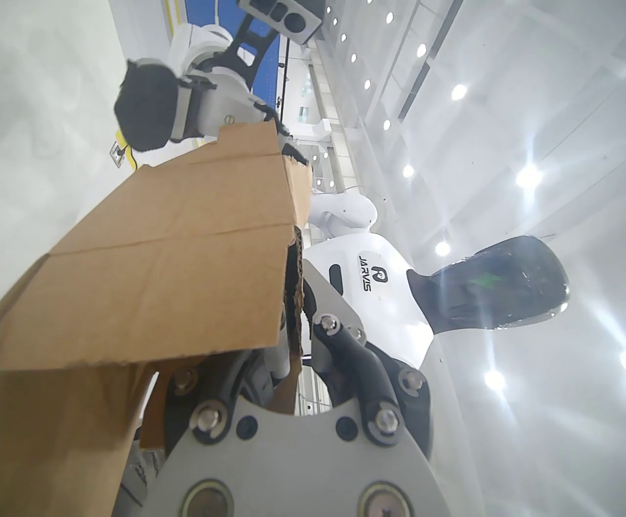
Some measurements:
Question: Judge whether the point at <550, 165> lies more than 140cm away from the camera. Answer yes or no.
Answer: Yes.

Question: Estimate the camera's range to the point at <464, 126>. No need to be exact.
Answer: 370cm.

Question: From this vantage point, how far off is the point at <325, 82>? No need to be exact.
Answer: 651cm.

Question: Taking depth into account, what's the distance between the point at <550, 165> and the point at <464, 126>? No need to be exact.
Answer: 148cm.

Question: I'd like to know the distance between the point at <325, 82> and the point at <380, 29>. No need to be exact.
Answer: 198cm.

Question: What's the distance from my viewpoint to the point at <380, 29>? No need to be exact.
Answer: 482cm.

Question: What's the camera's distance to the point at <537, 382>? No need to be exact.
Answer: 274cm.

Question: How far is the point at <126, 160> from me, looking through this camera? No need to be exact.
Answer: 152cm.

